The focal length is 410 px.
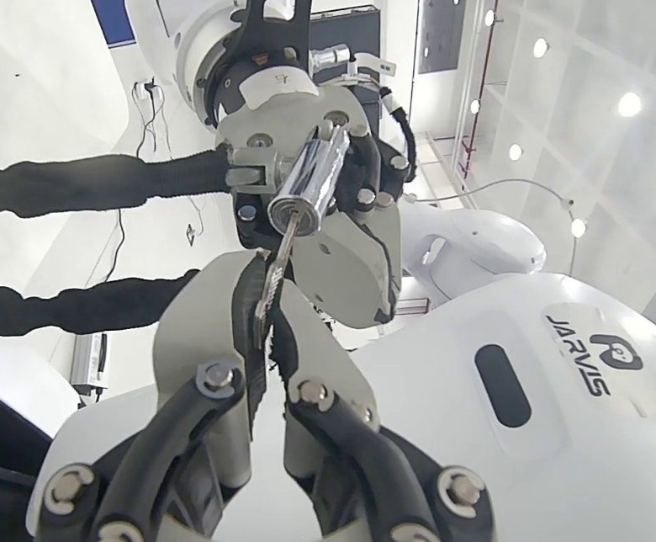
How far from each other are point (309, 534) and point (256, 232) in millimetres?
258

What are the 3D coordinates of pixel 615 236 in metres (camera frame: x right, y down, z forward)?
(3.277, -0.387, 4.993)

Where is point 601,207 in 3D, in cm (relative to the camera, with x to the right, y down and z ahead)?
(320.0, -74.2, 512.0)

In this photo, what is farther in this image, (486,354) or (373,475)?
(486,354)

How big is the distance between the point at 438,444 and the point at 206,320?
26.5cm

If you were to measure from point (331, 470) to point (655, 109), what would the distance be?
5553mm

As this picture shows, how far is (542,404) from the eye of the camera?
0.29m

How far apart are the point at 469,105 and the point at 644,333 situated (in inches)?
293.49

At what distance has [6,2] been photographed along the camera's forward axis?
14.02 inches

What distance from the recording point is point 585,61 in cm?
496.3

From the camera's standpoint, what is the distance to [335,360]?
100 millimetres

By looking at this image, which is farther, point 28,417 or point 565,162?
point 565,162

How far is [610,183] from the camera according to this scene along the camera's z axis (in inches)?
195.34

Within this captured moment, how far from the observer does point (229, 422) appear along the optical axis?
8.4 cm

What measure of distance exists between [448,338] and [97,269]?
1472 millimetres

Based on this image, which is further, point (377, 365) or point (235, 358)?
point (377, 365)

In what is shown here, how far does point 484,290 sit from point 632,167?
212.36 inches

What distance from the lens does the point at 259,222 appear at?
17.7cm

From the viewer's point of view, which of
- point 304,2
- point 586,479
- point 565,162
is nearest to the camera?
point 304,2

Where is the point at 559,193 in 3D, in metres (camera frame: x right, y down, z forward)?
(3.031, -1.008, 5.714)

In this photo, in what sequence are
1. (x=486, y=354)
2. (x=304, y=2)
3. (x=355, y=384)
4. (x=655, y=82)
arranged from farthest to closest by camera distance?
(x=655, y=82) → (x=486, y=354) → (x=304, y=2) → (x=355, y=384)

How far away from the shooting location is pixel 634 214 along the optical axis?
471.8 centimetres

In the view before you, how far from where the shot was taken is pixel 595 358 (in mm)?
295
